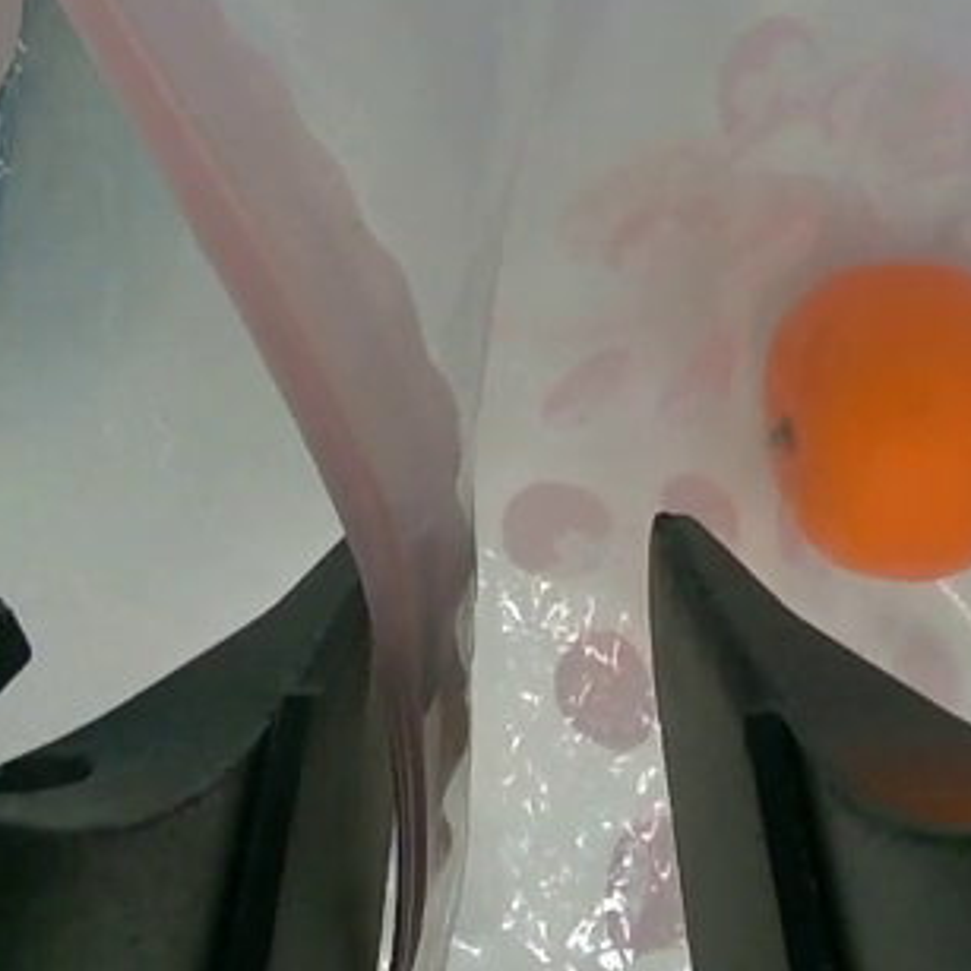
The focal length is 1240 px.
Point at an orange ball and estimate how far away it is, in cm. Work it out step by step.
Location: (912, 431)
Edge pixels: (909, 264), (909, 580)
Span in pixels = 580 - 264 = 316 px
Physical span ≈ 7.7 cm
Distance = focal length * physical span / span in pixels = 1240 * 7.7 / 316 = 30.2 cm
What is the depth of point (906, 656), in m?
0.343
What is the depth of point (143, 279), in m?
0.358
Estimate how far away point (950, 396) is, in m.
0.283
